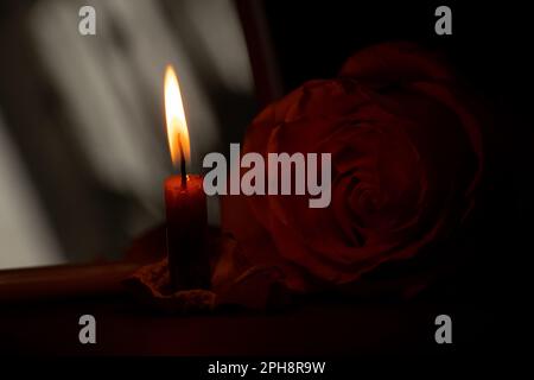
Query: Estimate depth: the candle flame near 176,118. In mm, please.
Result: 305
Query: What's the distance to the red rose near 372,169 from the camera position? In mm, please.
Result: 302
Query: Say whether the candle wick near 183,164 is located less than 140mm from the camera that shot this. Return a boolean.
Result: False
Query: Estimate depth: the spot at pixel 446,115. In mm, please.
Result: 296
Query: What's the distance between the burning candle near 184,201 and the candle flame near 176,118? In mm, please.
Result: 22
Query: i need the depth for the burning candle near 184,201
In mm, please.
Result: 300
